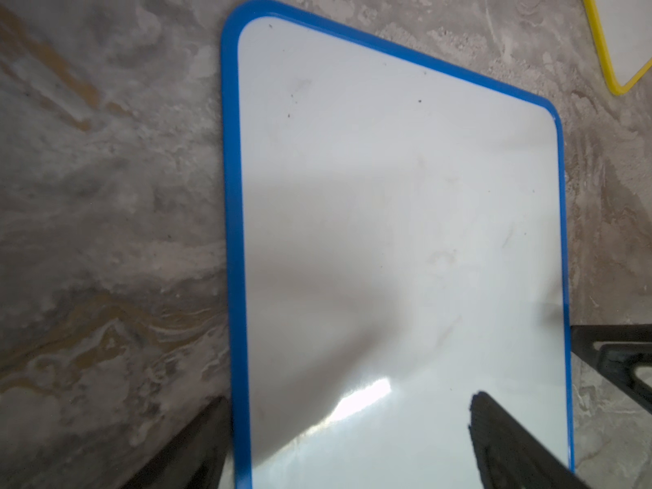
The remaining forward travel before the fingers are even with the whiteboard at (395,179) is 6.7 centimeters.
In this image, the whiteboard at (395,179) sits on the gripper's right.
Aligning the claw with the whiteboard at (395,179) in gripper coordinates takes 2.1 centimeters right and 5.8 centimeters up.
